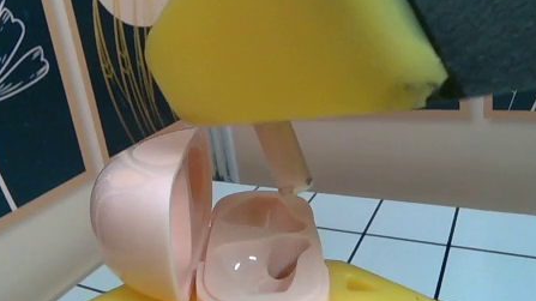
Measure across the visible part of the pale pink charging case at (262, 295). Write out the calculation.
Actual size ~ 1.8 cm
Opposite edges: (197, 295), (327, 295)
Size in the image = 327 - 197 = 130 px
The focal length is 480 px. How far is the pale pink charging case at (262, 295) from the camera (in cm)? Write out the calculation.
Distance from the camera = focal length * actual size / size in the image = 480 * 1.8 / 130 = 6.6 cm
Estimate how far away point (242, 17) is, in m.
0.058
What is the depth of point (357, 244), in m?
0.576
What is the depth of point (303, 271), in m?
0.070
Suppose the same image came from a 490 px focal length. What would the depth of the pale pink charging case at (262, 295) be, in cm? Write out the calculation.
Distance from the camera = focal length * actual size / size in the image = 490 * 1.8 / 130 = 6.8 cm
